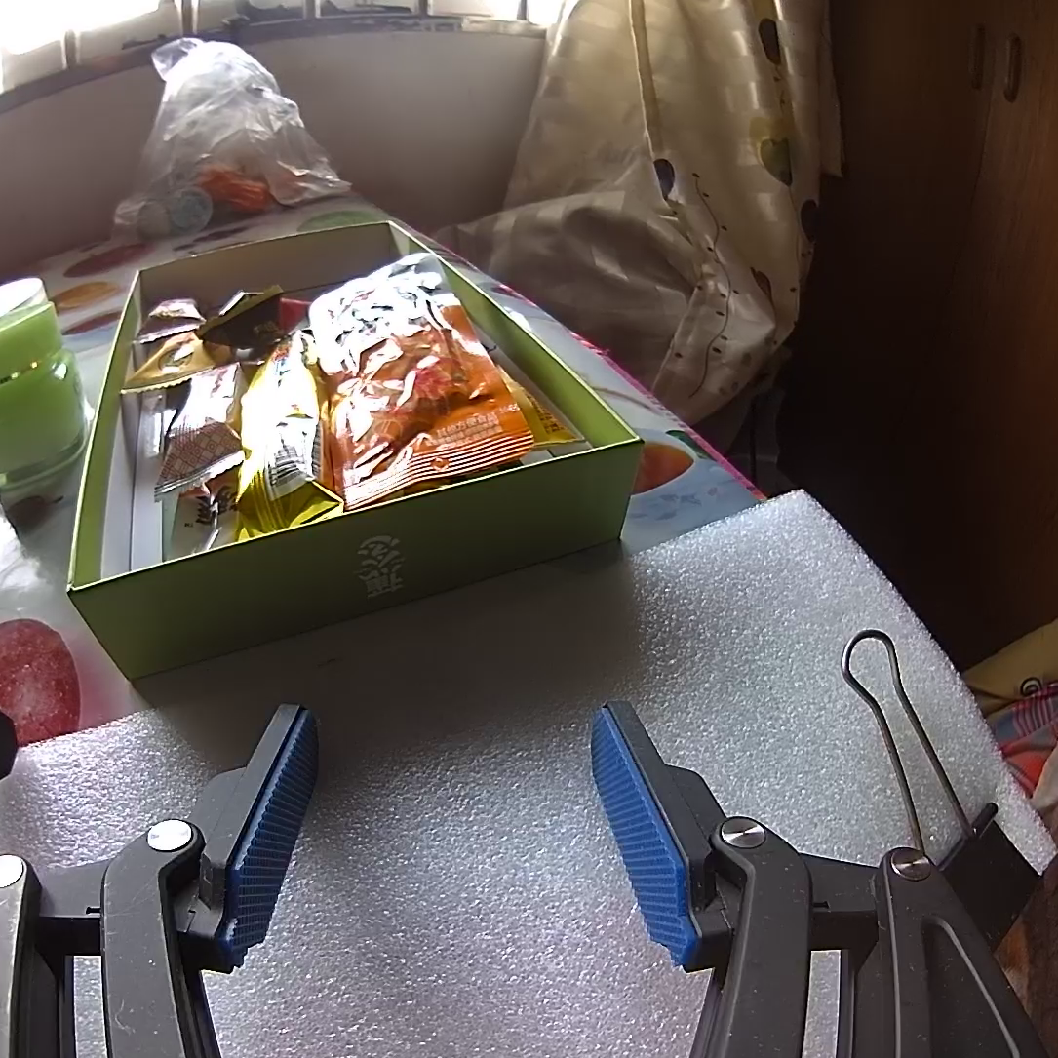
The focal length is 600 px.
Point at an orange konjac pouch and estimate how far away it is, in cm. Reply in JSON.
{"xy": [422, 407], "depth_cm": 16.5}
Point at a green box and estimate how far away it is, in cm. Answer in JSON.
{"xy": [173, 613], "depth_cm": 13.1}
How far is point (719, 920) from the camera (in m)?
0.061
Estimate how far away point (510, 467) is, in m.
0.149
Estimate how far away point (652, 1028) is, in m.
0.081
